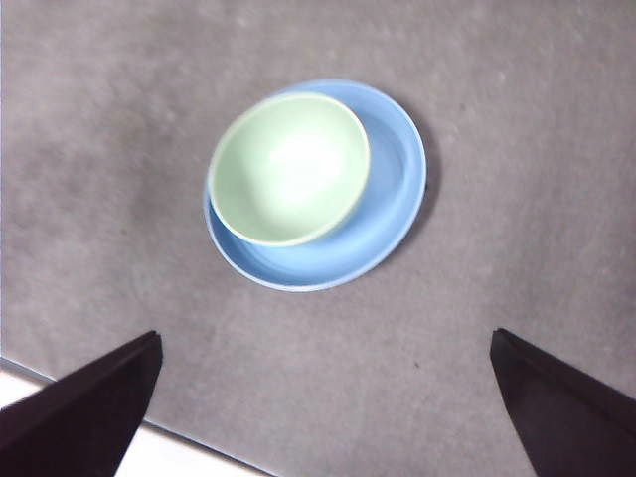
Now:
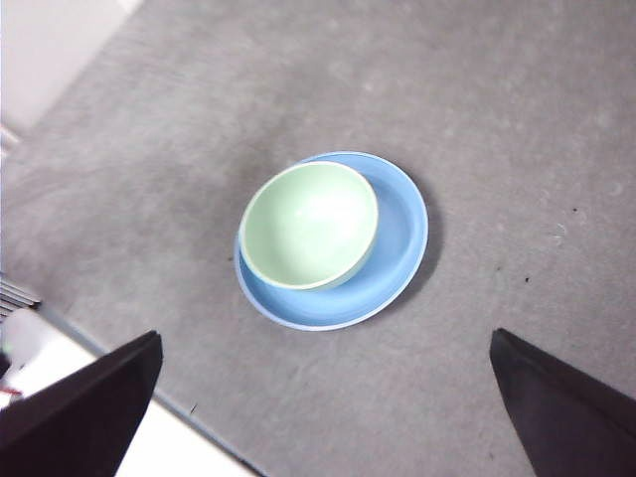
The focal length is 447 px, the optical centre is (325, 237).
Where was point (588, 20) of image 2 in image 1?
out of view
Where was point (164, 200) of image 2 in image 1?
[42, 185]
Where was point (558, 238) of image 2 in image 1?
[452, 140]
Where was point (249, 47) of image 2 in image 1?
[109, 2]
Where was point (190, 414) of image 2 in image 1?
hidden
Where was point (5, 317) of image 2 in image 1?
out of view
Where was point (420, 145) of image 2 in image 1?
[305, 73]
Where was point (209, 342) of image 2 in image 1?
[116, 324]
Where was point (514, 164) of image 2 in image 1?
[399, 74]
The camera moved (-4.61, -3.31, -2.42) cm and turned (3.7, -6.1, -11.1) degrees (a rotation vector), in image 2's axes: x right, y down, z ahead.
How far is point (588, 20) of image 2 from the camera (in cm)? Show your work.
In image 1: out of view, so can't triangulate
Depth by eye ≈ 49.3 cm
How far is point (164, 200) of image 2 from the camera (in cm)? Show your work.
In image 1: (42, 185)
Lens distortion: small
With the camera's turn undone = (42, 185) rotated by (-3.7, 6.1, 11.1) degrees = (118, 171)
Disparity in x = 118 − 164 = -46 px
Pixels from centre = 118 − 325 = -207 px
Depth = (focal length × move right − pixels from centre × move ahead) / disparity = (447 × (-4.61) − (-207) × (-2.42)) / (-46) = (-2060.67 − 500.94) / (-46) = -2561.61 / (-46) = 55.7 cm
